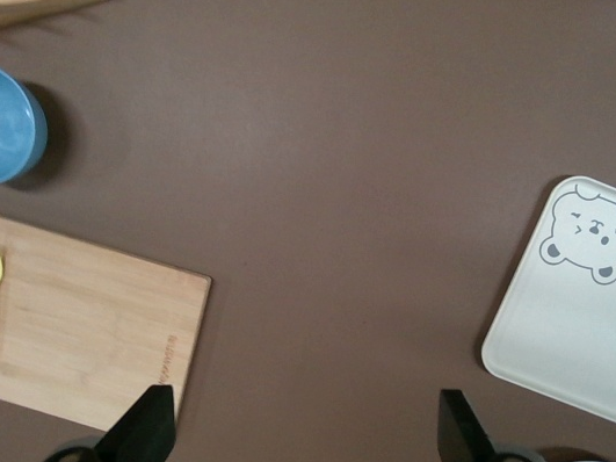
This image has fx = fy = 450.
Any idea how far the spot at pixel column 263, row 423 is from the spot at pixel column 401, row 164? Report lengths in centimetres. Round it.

38

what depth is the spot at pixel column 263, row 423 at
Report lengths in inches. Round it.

23

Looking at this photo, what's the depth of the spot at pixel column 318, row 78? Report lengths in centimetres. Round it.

55

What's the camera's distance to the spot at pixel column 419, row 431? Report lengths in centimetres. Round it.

57

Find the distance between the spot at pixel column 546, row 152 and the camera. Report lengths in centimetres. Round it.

53

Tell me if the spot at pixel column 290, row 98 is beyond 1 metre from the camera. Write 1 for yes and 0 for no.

0

